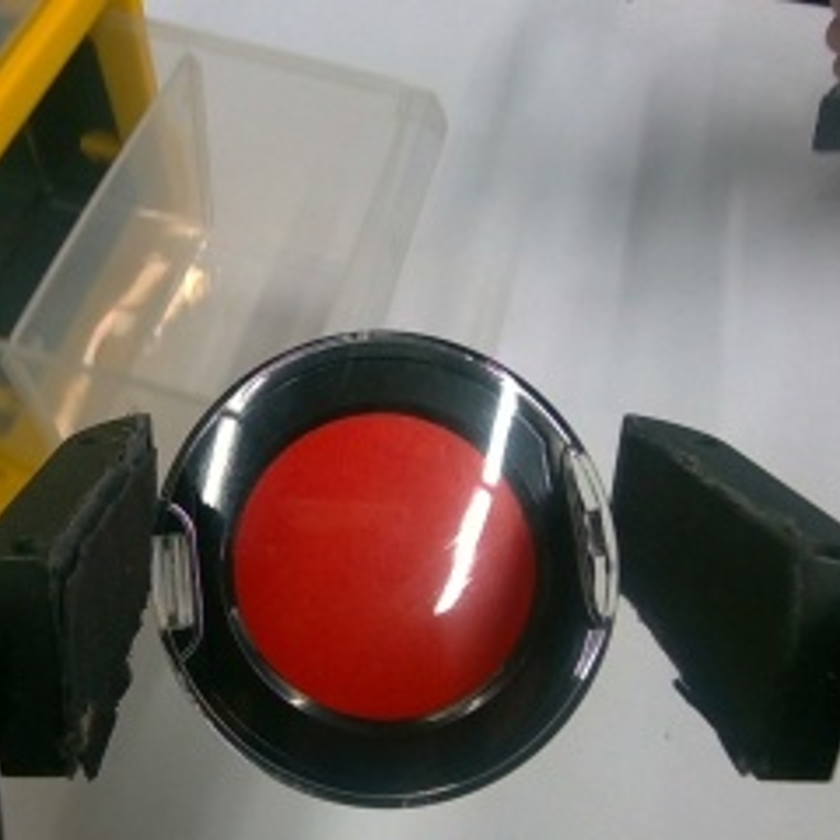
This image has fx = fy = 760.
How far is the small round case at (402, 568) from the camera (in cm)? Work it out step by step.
Physical span ≈ 5.1 cm
Edge pixels: (159, 568), (614, 568)
Span in the image = 614 - 159 = 455 px
Depth = focal length · physical span / span in the image = 760 · 5.1 / 455 = 8.5 cm
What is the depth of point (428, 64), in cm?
37.9
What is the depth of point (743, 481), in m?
0.077
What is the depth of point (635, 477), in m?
0.093
